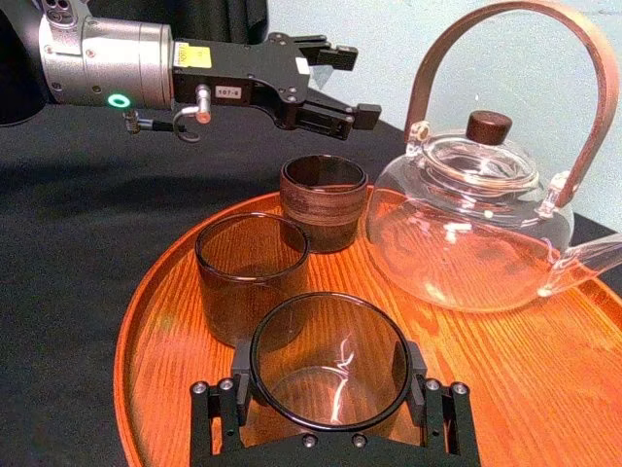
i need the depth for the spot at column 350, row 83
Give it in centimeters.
69.8 cm
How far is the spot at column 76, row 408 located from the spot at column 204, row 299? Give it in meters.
0.087 m
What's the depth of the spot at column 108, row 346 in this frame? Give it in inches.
9.4 in
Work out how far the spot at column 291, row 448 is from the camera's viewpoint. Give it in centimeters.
12.0 cm
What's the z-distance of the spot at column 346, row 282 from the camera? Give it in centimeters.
29.2 cm
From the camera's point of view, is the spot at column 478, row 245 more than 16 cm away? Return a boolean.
true
